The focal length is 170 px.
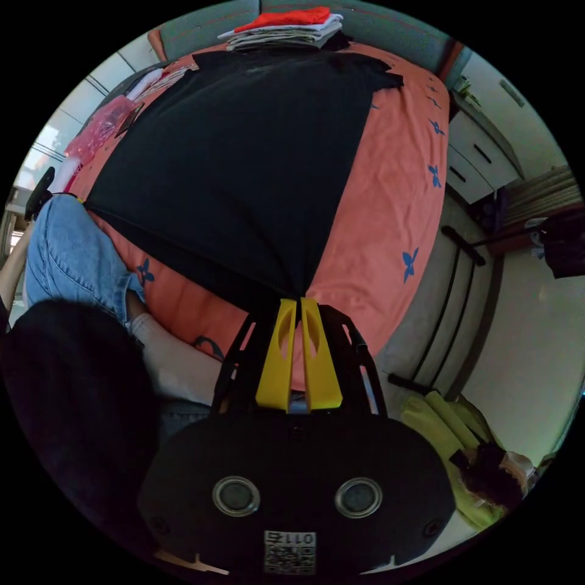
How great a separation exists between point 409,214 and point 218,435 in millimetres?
336

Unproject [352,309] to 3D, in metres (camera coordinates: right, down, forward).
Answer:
(0.085, 0.015, 0.240)

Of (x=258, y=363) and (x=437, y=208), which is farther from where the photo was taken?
(x=437, y=208)

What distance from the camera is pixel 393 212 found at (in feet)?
0.729

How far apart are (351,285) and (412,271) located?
5.22 inches

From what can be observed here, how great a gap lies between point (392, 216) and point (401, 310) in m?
0.164

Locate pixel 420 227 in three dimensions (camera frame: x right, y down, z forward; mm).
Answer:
(218, -122, 234)

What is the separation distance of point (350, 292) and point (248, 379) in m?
0.202

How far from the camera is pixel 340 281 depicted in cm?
23.2

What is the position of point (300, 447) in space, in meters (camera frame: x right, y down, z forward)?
(0.002, 0.044, 0.040)

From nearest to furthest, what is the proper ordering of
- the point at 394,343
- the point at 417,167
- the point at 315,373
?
the point at 315,373 < the point at 417,167 < the point at 394,343

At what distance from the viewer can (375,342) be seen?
0.270 meters

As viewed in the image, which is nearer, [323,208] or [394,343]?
[323,208]

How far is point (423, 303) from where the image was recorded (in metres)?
0.931

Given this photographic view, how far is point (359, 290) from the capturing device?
0.238 m

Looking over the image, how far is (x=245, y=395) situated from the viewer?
6.0 cm

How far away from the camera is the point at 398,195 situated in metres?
0.218

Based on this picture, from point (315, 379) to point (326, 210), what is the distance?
219mm

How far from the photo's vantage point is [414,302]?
92.7cm

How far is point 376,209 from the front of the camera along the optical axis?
0.726 feet

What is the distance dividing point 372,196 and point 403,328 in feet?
3.251

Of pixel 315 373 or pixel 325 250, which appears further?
pixel 325 250

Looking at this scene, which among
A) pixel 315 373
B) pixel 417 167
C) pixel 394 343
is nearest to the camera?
pixel 315 373
